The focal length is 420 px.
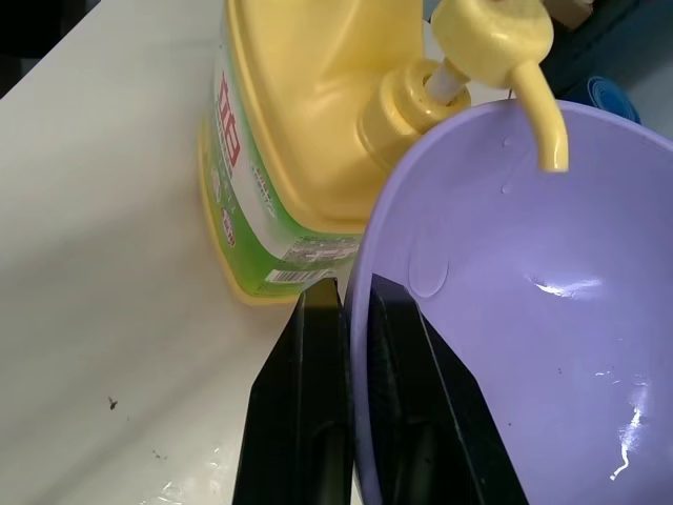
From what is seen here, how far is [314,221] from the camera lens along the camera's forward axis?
0.556 feet

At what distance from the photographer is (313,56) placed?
0.504ft

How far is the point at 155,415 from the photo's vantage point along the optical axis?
236mm

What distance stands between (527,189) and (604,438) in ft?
0.28

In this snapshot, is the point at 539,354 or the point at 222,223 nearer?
the point at 539,354

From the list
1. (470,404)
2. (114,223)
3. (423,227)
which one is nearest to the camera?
(470,404)

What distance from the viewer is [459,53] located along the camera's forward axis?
115mm

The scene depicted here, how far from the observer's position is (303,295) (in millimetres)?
77

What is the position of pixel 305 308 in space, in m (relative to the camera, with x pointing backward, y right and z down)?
(-0.073, -0.004, 0.010)

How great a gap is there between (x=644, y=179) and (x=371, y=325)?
4.42 inches

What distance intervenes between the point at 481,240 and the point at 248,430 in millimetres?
103

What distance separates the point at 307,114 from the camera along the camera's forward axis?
0.15m

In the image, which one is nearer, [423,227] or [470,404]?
[470,404]

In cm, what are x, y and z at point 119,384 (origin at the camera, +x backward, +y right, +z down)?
(-23.6, -12.0, 7.6)

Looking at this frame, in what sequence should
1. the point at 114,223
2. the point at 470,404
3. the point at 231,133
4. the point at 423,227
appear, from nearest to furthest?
the point at 470,404
the point at 423,227
the point at 231,133
the point at 114,223

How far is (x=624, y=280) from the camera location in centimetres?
14.4

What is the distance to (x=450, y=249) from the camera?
5.22 inches

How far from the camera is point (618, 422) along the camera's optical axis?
0.14m

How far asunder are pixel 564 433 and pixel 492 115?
10.2 centimetres

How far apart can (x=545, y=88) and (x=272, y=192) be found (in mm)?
103

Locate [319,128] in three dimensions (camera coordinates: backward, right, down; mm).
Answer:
(-151, -4, -45)

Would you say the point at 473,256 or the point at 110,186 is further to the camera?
the point at 110,186

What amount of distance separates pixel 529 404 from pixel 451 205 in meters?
0.07
